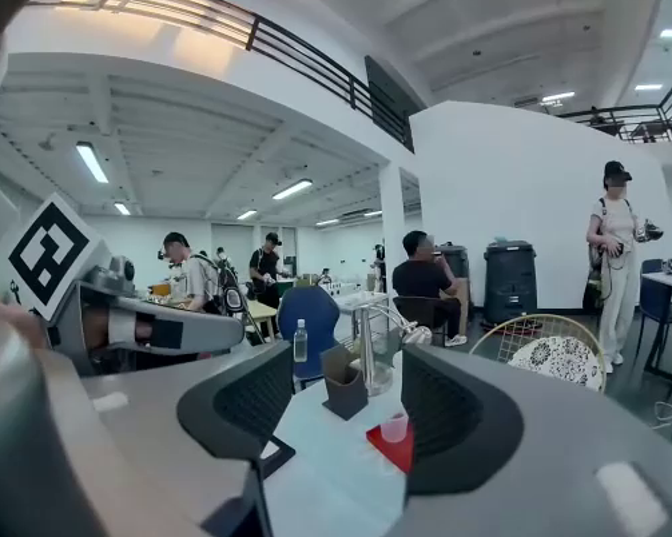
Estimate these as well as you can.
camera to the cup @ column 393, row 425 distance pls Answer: about 34 cm
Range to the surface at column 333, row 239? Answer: about 605 cm
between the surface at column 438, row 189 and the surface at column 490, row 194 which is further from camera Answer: the surface at column 438, row 189
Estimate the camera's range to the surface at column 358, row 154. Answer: about 235 cm
